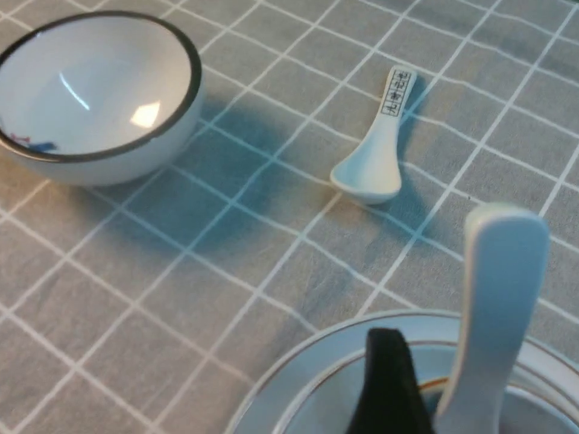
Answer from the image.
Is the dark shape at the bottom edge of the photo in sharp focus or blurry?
The dark shape at the bottom edge is blurry.
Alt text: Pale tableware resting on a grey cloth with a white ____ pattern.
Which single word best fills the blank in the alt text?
Grid
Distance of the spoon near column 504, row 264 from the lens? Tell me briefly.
11.7 centimeters from the camera.
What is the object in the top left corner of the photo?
It is a white bowl with a dark rim.
